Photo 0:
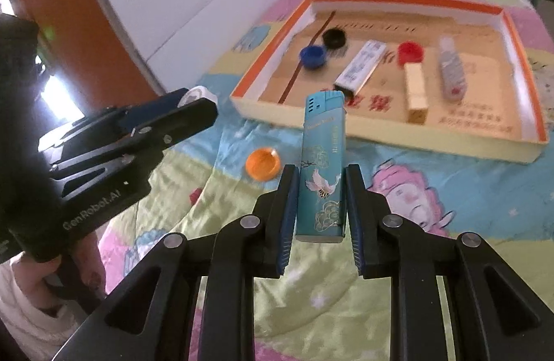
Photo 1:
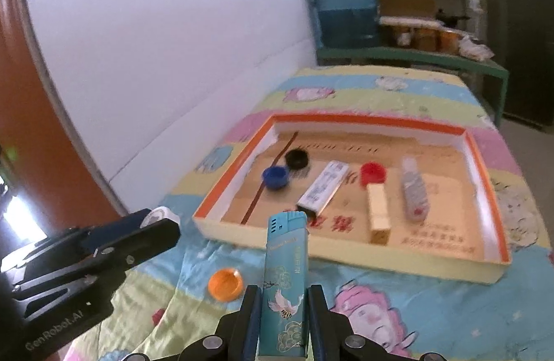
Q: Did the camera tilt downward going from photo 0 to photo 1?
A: no
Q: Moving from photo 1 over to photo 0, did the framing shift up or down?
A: down
